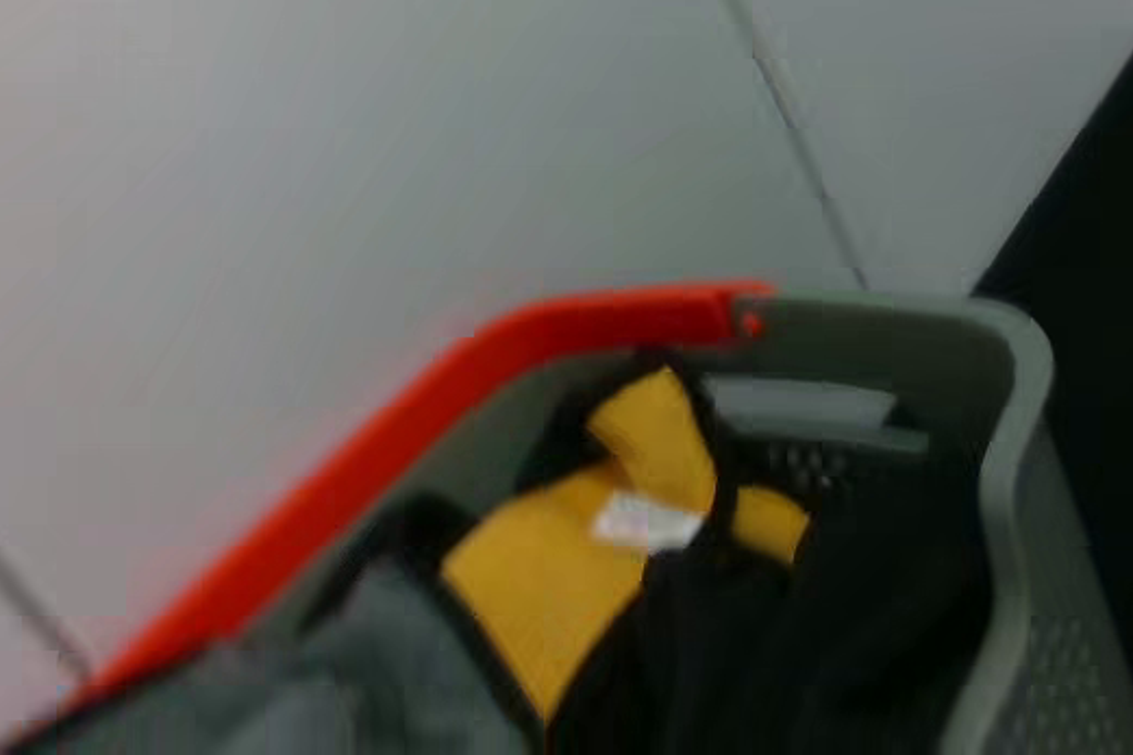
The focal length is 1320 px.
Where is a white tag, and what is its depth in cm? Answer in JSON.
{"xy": [629, 521], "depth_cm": 41.1}
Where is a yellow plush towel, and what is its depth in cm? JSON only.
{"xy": [533, 575], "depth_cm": 38.8}
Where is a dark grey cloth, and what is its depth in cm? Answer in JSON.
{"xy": [383, 679], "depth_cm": 35.5}
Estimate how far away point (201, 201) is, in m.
0.423
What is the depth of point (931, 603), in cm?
32.2
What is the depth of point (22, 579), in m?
0.389
